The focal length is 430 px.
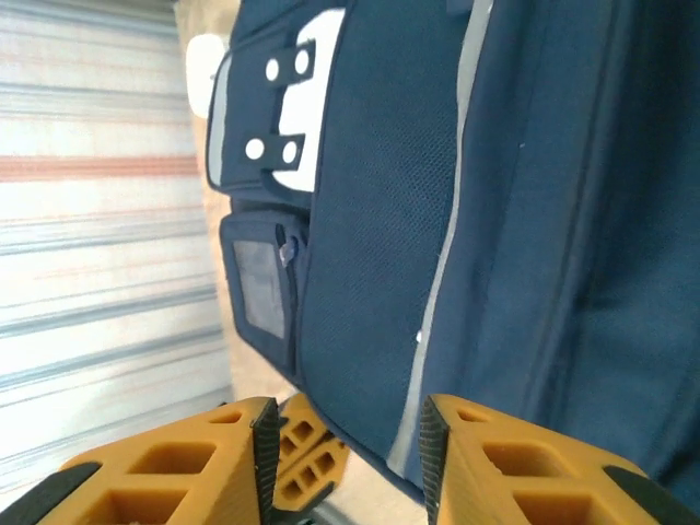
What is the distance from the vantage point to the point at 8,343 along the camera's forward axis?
604 mm

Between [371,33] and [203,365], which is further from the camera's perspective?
[203,365]

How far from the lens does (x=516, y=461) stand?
0.07 meters

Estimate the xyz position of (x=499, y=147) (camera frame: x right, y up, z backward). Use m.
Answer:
(0.053, 0.041, -0.152)

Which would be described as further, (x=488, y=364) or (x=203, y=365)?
(x=203, y=365)

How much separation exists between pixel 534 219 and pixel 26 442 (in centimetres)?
76.8

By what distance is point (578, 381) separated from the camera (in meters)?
0.15

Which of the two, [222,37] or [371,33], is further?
[222,37]

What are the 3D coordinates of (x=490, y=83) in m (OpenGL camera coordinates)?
(0.048, 0.062, -0.148)

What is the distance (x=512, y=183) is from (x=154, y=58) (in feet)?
2.43

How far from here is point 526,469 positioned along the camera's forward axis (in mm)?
73

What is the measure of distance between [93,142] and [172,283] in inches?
9.93

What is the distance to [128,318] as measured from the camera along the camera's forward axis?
691 millimetres

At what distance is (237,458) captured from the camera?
0.215 ft

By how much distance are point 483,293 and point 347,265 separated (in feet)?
0.30

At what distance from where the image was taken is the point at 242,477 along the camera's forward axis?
0.07m

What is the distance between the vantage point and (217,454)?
0.07m

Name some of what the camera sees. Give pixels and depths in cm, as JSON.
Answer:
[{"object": "backpack", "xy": [383, 219], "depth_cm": 21.3}]
